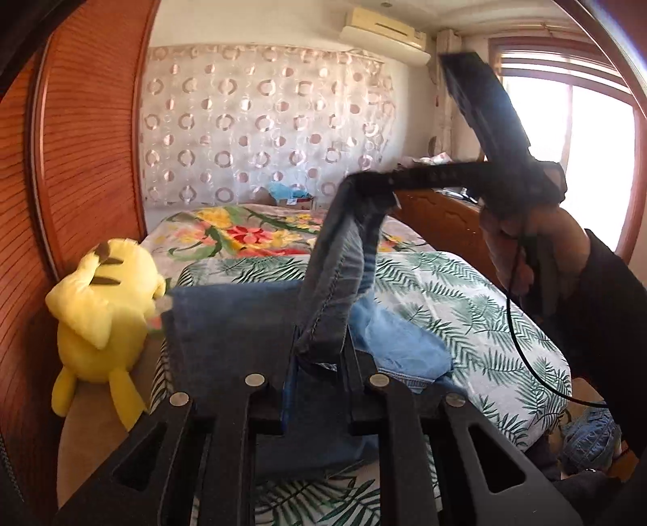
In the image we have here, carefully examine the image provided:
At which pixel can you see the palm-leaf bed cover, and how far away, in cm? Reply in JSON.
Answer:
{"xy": [465, 307], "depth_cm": 40.4}

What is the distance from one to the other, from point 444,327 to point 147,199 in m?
2.217

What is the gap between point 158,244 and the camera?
854 mm

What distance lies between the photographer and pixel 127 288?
447 millimetres

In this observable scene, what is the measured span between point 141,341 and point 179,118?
5.938ft

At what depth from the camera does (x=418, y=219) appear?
1.911m

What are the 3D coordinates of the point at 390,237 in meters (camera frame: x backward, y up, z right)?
(-1.333, 0.195, 0.398)

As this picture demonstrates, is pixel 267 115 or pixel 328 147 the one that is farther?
pixel 328 147

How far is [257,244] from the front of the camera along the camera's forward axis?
1.050 meters

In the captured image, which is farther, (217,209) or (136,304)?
(217,209)

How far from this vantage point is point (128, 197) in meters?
0.828

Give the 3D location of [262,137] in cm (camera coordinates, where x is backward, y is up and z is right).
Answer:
(-174.0, 106.4, -43.0)

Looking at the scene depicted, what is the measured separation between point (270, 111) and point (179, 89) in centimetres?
78.1

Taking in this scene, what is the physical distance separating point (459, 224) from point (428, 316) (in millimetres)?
1466

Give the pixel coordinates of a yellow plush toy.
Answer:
(101, 315)

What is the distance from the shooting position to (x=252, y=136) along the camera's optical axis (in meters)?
1.710

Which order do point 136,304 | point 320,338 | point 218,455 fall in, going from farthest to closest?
1. point 136,304
2. point 320,338
3. point 218,455

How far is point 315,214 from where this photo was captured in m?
1.491

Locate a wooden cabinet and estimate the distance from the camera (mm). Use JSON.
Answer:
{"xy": [436, 210], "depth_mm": 1711}

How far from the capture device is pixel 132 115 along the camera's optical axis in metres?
0.700
